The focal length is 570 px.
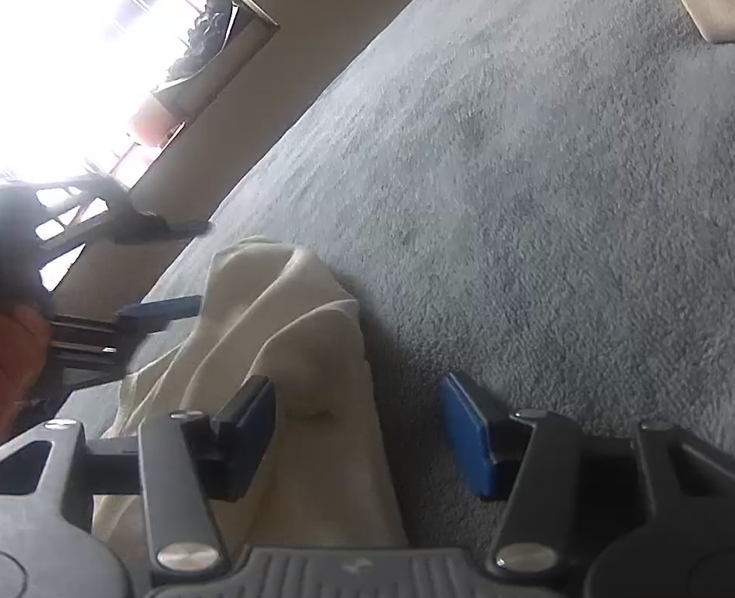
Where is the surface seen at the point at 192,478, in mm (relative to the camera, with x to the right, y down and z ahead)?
(-25, 26, 76)

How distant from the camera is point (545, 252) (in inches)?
5.74

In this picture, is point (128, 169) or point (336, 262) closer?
point (336, 262)

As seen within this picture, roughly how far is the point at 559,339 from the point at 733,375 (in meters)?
0.044

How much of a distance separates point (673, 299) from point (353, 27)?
138.3 cm

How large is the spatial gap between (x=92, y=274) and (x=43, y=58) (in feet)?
3.588

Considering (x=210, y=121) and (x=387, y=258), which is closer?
(x=387, y=258)

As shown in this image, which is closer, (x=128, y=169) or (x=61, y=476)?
(x=61, y=476)

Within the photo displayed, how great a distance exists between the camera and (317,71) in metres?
1.346

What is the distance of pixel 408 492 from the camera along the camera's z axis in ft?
0.383

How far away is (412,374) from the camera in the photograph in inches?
5.93

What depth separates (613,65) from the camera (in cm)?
18.0

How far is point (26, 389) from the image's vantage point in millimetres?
243

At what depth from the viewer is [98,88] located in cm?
195.0

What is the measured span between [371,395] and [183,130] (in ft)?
4.617

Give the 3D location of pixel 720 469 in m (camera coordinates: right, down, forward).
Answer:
(0.048, 0.024, 0.065)

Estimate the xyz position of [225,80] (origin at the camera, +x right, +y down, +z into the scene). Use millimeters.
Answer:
(-372, -568, 1394)

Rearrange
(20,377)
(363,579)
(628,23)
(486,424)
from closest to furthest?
(363,579) → (486,424) → (628,23) → (20,377)

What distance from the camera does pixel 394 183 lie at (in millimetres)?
269

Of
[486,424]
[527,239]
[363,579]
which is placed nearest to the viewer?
[363,579]

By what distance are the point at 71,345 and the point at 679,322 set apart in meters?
0.287

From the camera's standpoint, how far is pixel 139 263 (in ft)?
4.810

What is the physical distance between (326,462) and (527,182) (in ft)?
0.351
